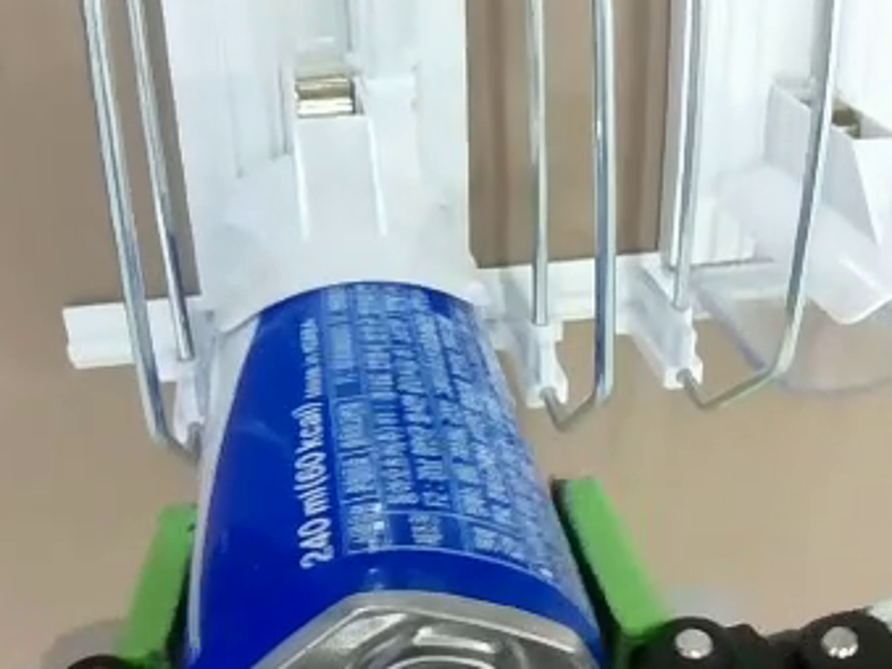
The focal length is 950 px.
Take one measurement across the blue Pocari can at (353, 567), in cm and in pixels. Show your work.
Actual span ~ 4.7 cm
Edges: (196, 567), (574, 567)
Span in pixels = 574 - 196 = 378 px
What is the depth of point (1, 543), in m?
0.260
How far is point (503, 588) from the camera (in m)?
0.101
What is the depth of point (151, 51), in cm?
20.1
